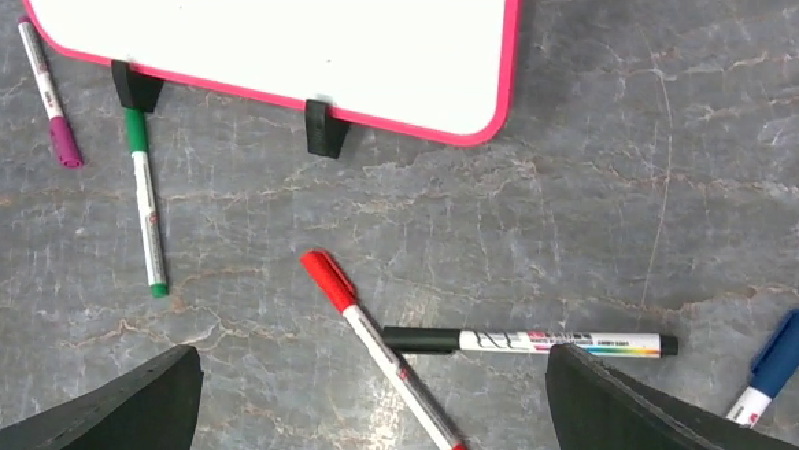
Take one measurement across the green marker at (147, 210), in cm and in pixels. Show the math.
Physical size ≈ 13.1 cm
Edges: (133, 110), (160, 296)
Size in pixels = √((160 - 133)² + (296 - 110)²) = 188 px
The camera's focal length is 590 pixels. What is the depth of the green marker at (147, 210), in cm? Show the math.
Depth = focal length · physical size / size in pixels = 590 · 13.1 / 188 = 41.1 cm
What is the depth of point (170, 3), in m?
0.336
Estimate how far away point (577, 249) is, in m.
0.292
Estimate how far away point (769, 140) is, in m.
0.266
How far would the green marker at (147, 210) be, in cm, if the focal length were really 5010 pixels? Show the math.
Depth = focal length · physical size / size in pixels = 5010 · 13.1 / 188 = 349.1 cm
